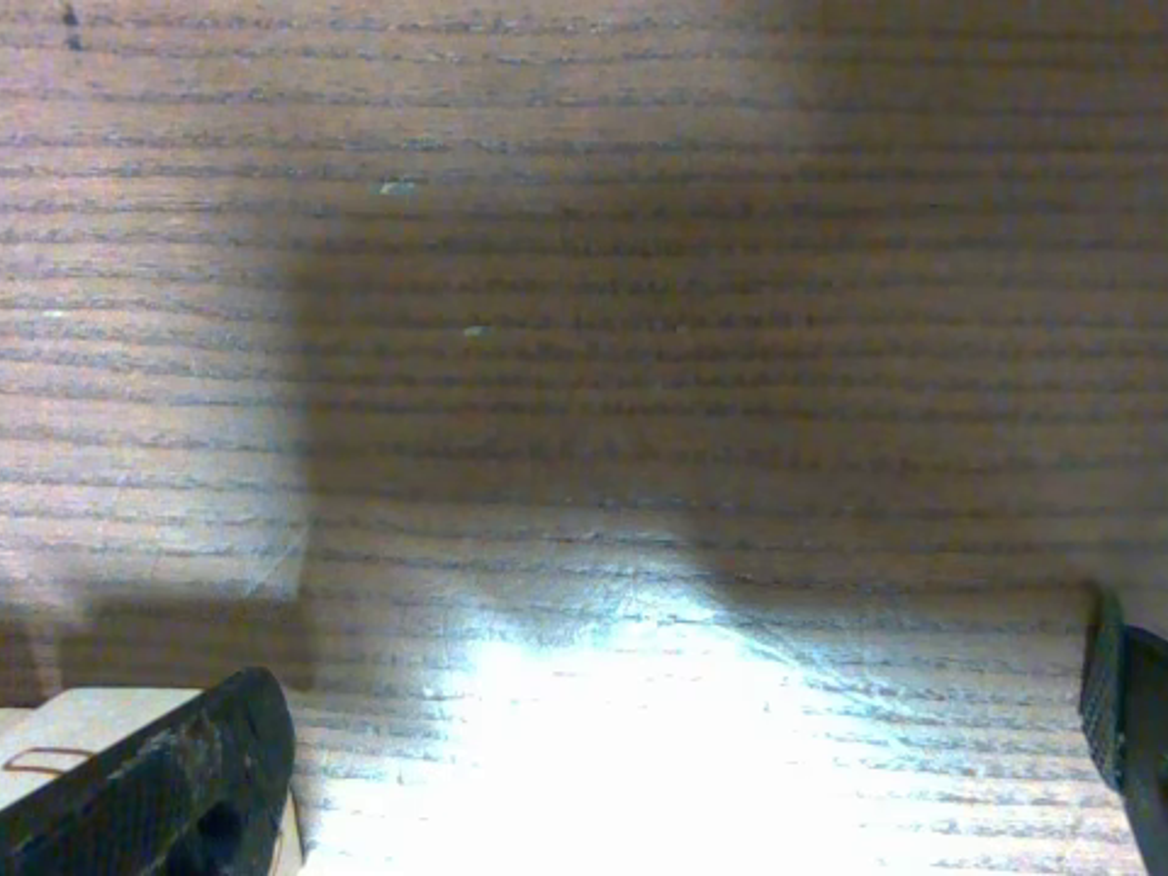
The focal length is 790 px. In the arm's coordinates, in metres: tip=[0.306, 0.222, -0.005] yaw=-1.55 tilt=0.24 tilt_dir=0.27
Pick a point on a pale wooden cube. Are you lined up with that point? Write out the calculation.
Pale wooden cube: pixel (8, 740)
Spot straight below the gripper: (670, 697)
Offset right in the image: about -0.081 m
Offset up in the image: about -0.004 m
Image right, in the arm's axes = (cos(yaw), sin(yaw)) = (cos(-1.55), sin(-1.55)) = (0.021, -1.000)
Image up, in the arm's axes = (-sin(yaw), cos(yaw)) = (1.000, 0.021)
Move = offset right * image right + offset up * image up = -0.081 * (0.021, -1.000) + (-0.004) * (1.000, 0.021) = (-0.006, 0.081) m
Goal = tip + move = (0.306, 0.222) + (-0.006, 0.081) = (0.300, 0.303) m
Length of the move = sqrt((-0.006)^2 + 0.081^2) = 0.081 m
Lined up (within 0.02 m)? 0.081 >= 0.02, so no
